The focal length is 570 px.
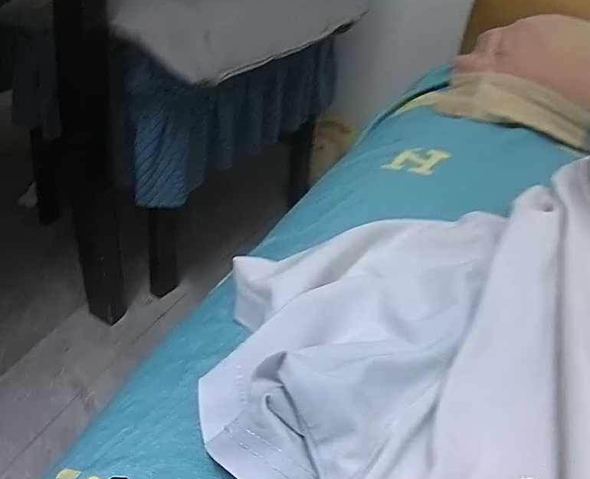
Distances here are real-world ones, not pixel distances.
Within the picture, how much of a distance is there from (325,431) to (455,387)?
0.234 ft

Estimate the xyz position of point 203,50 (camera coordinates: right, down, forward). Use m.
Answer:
(-0.104, -0.217, 0.622)

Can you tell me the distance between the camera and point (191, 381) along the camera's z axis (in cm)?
26.6

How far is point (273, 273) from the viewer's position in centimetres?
30.8

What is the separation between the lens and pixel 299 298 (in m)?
0.283

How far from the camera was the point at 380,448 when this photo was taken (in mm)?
214

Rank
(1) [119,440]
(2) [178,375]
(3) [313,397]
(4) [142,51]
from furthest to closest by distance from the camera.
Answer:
(4) [142,51] > (2) [178,375] > (1) [119,440] > (3) [313,397]

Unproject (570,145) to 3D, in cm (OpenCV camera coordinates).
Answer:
(27.9, -10.6, 53.6)

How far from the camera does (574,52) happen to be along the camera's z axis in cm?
54.6

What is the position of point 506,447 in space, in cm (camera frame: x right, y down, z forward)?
(9.1, 8.7, 22.2)

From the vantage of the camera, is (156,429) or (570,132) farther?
(570,132)

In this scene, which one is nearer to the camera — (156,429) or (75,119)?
(156,429)

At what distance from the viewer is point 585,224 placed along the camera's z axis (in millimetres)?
350

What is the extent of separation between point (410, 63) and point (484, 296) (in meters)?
0.875

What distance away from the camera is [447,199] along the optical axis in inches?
16.19

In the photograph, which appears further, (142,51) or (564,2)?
(564,2)

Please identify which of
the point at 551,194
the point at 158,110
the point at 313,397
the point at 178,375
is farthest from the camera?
the point at 158,110

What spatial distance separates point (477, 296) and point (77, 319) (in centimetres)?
68.4

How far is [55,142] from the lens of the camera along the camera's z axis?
930 millimetres

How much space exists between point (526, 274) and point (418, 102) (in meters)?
0.348

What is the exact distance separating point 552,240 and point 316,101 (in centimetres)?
68.1

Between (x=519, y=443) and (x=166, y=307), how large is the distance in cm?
70.1

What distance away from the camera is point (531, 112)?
532 mm
